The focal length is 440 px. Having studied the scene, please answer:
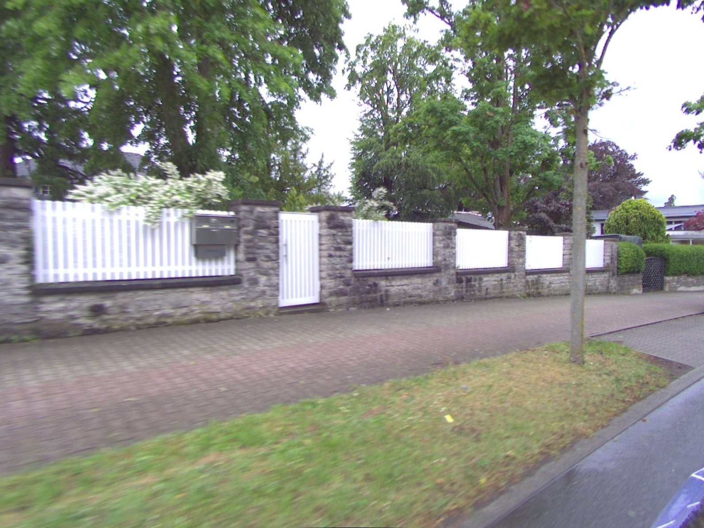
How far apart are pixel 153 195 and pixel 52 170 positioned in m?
17.5

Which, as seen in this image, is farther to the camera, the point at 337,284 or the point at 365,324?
the point at 337,284

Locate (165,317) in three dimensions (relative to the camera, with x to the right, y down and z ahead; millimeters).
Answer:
(-2823, 772, 6640)

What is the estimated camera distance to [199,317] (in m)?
6.98

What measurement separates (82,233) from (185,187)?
1.71 metres

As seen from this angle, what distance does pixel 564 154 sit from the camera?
19.5 metres

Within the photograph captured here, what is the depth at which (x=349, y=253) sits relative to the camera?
29.4 ft

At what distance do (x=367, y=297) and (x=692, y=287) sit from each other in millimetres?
22121

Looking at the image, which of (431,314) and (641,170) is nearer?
(431,314)

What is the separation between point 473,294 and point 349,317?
16.2 feet

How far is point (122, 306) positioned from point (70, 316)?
0.63m

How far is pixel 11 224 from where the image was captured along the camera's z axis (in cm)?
538

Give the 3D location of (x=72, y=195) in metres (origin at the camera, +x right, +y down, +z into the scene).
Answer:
(-3.98, -0.94, 6.23)

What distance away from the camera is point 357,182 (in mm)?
33989

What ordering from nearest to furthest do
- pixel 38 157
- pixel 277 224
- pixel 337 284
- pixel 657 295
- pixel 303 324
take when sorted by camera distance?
pixel 303 324
pixel 277 224
pixel 337 284
pixel 657 295
pixel 38 157

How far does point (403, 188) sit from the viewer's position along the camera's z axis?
31217 millimetres

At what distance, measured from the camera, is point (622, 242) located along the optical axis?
1828cm

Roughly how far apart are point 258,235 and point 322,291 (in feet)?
6.12

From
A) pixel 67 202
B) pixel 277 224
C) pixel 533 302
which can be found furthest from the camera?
pixel 533 302

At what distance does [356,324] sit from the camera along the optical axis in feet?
24.3

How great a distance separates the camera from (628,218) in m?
28.8

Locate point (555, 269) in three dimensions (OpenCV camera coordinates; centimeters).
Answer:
(671, 19, 1441)

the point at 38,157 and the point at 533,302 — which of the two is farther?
the point at 38,157
